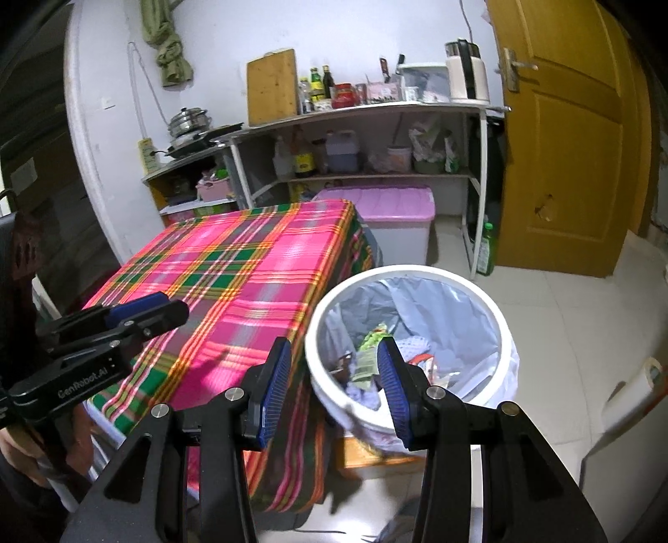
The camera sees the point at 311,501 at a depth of 22cm.
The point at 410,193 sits 103cm from the camera.
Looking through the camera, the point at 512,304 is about 85cm away.
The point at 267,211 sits 59cm from the camera.
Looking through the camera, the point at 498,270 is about 102cm away.
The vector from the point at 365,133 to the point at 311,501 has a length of 140cm.
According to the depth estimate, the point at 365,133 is 116cm from the camera.
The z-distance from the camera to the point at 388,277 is 37cm.
